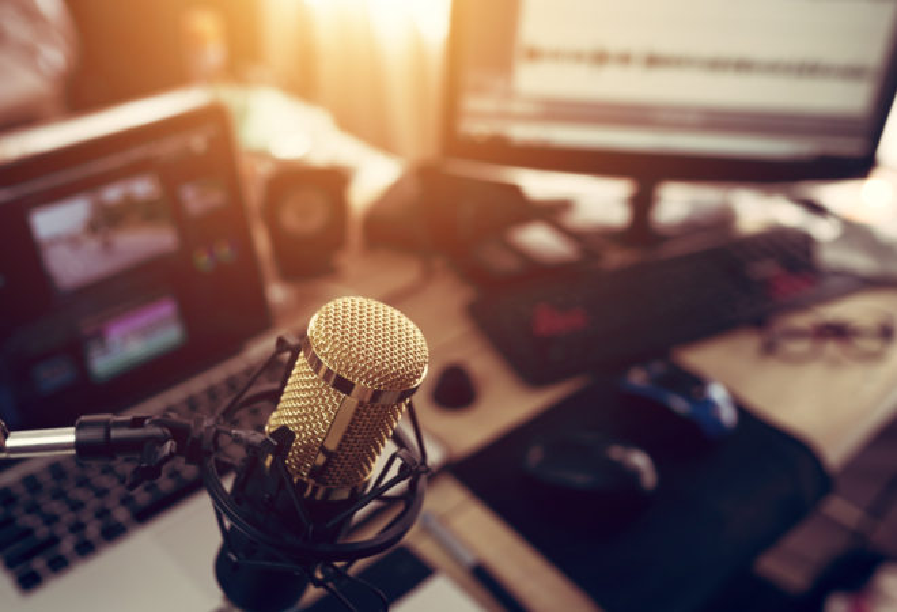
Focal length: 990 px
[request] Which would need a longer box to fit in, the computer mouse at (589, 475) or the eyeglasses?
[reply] eyeglasses
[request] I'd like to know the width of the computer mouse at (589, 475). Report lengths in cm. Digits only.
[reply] 6.6
